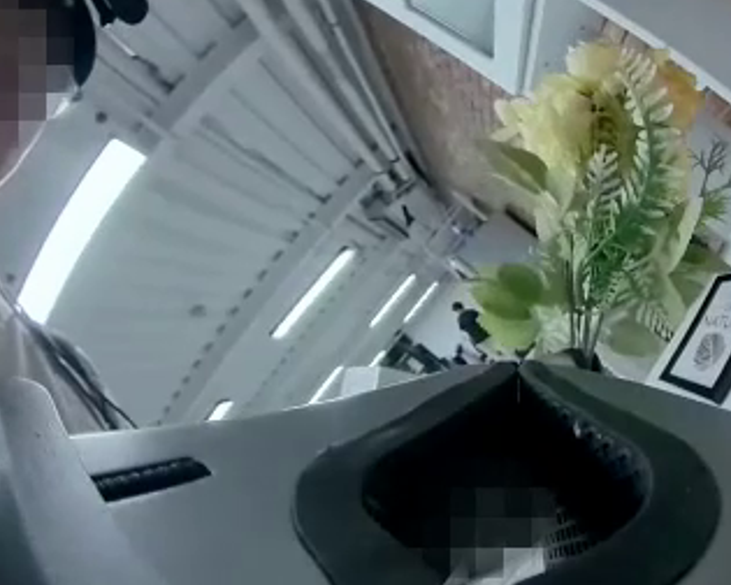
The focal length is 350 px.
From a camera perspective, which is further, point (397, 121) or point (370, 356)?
point (370, 356)

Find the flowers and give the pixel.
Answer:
(609, 186)

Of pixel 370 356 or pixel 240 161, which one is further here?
pixel 370 356

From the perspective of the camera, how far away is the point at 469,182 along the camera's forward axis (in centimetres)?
256.2

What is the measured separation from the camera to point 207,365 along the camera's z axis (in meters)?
3.748

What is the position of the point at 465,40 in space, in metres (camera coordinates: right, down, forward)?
(0.150, -0.457, 0.521)

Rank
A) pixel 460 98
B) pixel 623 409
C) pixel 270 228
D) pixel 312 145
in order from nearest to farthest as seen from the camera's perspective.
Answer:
1. pixel 623 409
2. pixel 460 98
3. pixel 312 145
4. pixel 270 228

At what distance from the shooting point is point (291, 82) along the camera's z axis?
212.8 cm

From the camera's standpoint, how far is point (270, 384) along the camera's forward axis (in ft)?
14.907

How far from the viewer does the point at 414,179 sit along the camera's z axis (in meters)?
3.417

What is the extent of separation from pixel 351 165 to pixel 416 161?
641 millimetres

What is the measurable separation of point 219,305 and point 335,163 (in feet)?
5.450

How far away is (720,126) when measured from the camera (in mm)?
368

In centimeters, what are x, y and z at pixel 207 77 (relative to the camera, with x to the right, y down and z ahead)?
(-87.1, -98.7, 163.7)

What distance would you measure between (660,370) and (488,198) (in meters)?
2.330

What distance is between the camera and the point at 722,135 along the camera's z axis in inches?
14.49

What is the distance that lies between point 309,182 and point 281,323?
1.532 m

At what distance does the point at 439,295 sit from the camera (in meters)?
3.920
